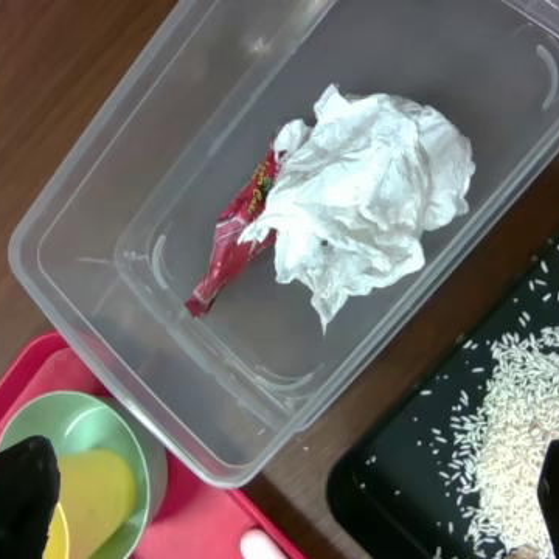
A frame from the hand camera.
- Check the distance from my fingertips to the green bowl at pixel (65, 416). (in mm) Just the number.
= 301
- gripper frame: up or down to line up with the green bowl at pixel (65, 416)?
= down
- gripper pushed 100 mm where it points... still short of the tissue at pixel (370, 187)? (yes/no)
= yes
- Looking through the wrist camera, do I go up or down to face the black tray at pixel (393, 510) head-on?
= down
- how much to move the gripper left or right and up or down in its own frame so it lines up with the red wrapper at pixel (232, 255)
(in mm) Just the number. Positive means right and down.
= -44, 52
